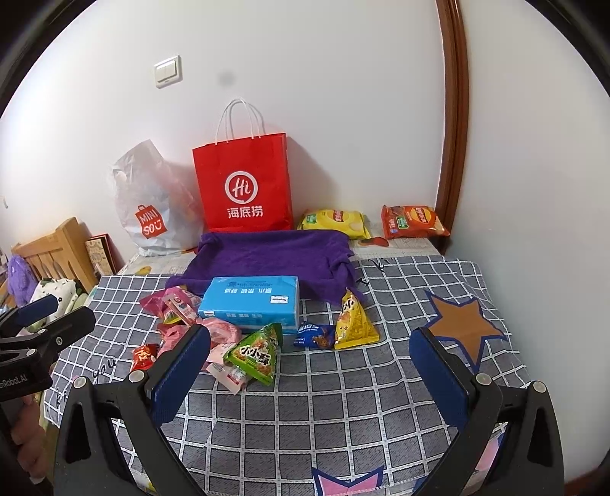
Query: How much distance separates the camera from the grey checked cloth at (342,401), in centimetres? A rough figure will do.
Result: 26 cm
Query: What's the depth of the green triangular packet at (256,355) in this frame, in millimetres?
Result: 275 mm
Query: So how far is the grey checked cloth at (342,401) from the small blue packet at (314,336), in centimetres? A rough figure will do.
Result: 11 cm
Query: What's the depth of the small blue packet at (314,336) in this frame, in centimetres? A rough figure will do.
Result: 34 cm
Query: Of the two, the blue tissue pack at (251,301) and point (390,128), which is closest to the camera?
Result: the blue tissue pack at (251,301)
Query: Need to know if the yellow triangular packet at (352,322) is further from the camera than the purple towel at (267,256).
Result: no
